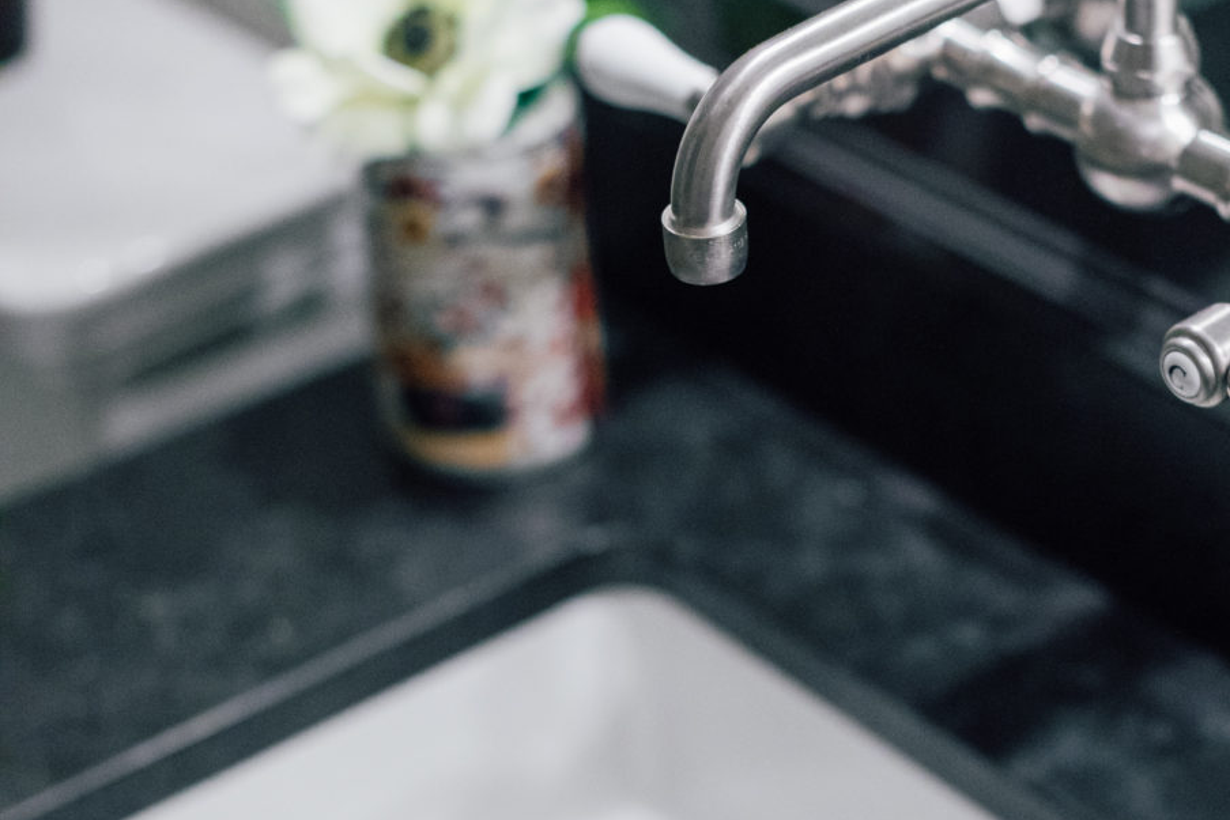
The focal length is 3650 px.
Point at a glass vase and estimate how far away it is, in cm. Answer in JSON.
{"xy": [486, 301], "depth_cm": 113.1}
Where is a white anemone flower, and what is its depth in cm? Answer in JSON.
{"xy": [421, 26], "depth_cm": 108.3}
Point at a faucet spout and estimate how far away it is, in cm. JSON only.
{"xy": [901, 22], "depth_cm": 86.8}
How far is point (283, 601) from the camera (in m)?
1.14
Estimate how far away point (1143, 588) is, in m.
1.12
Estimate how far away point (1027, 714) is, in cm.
108.5
